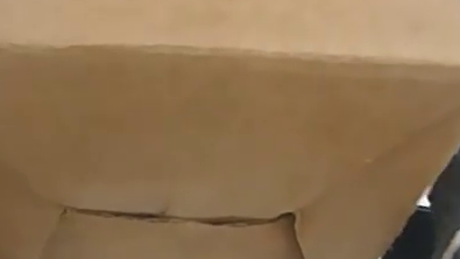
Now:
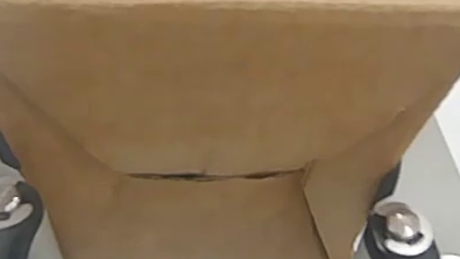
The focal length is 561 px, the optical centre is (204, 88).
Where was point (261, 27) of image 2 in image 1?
moved
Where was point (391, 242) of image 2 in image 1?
on the gripper
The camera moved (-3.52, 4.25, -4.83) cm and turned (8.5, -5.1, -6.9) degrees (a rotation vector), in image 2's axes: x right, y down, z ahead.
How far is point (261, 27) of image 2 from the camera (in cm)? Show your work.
Same point in image 1: it moved, so can't triangulate
Depth by eye: about 6.9 cm
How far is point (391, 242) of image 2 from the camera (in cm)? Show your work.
Same point in image 1: it moves with the camera, so can't triangulate
Depth by eye: about 8.9 cm
